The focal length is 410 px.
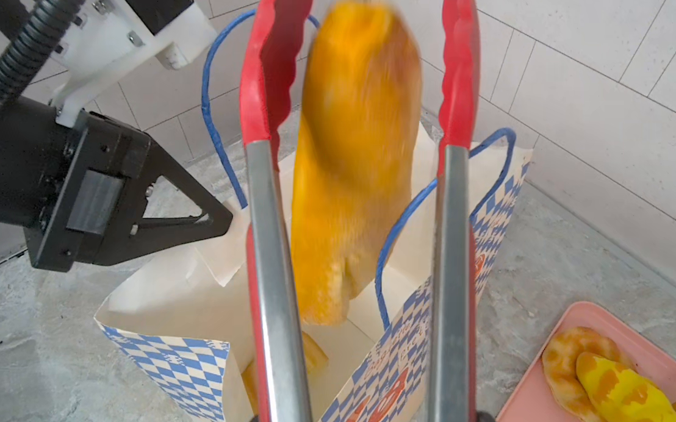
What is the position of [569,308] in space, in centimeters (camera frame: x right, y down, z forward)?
(30.1, 11.9, 51.3)

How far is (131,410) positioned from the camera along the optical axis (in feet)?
1.526

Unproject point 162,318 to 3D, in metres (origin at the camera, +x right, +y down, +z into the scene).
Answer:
(-0.115, 0.066, 0.285)

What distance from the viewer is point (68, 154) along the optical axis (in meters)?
0.193

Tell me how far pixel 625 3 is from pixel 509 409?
1.503ft

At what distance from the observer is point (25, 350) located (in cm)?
50.7

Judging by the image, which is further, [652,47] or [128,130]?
[652,47]

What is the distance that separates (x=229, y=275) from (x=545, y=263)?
0.448 meters

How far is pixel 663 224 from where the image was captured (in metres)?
0.536

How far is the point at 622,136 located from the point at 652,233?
0.473ft

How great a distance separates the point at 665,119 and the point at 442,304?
22.14 inches

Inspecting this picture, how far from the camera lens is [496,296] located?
1.754ft

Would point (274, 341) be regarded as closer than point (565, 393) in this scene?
Yes

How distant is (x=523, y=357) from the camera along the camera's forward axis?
0.486 meters

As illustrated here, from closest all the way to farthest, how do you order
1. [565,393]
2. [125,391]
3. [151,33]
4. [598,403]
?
[151,33] → [598,403] → [565,393] → [125,391]

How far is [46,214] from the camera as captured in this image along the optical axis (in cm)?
19.8

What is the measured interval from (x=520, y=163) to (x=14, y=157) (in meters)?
0.292

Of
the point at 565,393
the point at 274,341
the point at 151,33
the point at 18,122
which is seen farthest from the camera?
the point at 565,393

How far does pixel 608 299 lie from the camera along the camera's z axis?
528 millimetres

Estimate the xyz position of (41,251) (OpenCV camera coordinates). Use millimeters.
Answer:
(-131, 16, 194)

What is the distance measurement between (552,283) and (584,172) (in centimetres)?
17.4

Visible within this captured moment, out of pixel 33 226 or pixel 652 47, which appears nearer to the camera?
pixel 33 226

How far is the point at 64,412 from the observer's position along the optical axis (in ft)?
1.529
